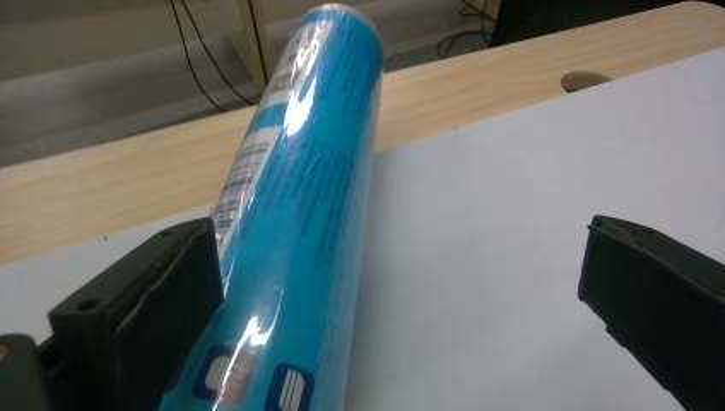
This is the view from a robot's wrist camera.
Prompt: Of the two, the spot at pixel 416,119 and the spot at pixel 144,93, which one is farther back?
Response: the spot at pixel 144,93

Prompt: Of the two, the glossy blue cylindrical tube at 298,206 and the spot at pixel 642,245, which one is farther back?
Response: the glossy blue cylindrical tube at 298,206

Prompt: Of the two, the spot at pixel 553,23 and the spot at pixel 392,52, which one is farther back?
Response: the spot at pixel 392,52

Prompt: Of the two, the spot at pixel 135,381 and the spot at pixel 445,148, which one is farther back?
Response: the spot at pixel 445,148

Prompt: What distance is there between the glossy blue cylindrical tube at 298,206 and the spot at pixel 135,381, in mm?
Response: approx. 71 mm

